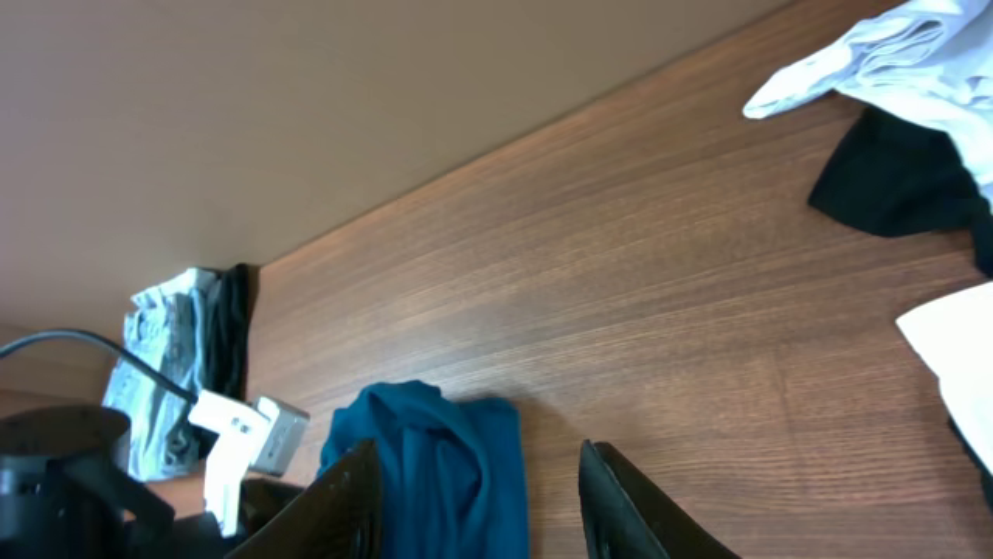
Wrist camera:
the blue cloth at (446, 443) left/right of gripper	left
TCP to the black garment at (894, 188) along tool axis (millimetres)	255
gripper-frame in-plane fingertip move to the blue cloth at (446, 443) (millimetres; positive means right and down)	-37, 210
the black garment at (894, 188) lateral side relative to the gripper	right
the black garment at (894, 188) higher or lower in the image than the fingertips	higher
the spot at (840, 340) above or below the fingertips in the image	above
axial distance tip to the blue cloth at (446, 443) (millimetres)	233
